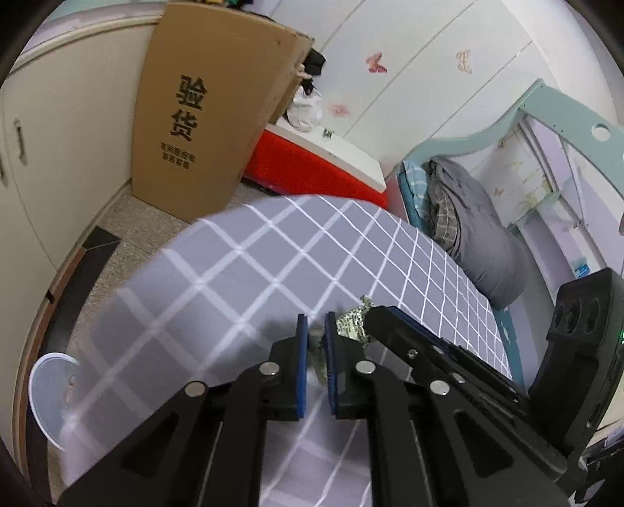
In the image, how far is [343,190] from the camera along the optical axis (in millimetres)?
1168

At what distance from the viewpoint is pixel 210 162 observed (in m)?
0.710

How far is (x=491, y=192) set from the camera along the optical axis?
1.342 m

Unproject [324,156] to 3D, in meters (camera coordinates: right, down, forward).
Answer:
(0.051, -0.502, 1.076)

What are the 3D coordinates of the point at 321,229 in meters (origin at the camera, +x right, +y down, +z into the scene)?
(0.007, -0.028, 0.212)

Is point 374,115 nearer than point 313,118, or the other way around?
point 313,118

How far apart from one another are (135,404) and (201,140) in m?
0.777

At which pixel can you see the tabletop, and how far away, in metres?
(242, 265), 0.152 metres

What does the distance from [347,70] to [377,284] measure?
126.2 centimetres

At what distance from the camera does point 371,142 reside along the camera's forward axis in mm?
1276

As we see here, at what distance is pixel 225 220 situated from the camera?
0.535 feet

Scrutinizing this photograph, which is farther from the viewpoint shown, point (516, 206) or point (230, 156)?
point (516, 206)

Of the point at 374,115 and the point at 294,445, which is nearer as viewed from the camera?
the point at 294,445

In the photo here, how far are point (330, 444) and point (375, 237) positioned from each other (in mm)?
202

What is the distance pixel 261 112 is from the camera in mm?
589

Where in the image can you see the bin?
(51,394)

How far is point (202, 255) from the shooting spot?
0.459 ft

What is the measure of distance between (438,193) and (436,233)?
250 mm

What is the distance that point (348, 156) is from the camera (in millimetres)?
1150
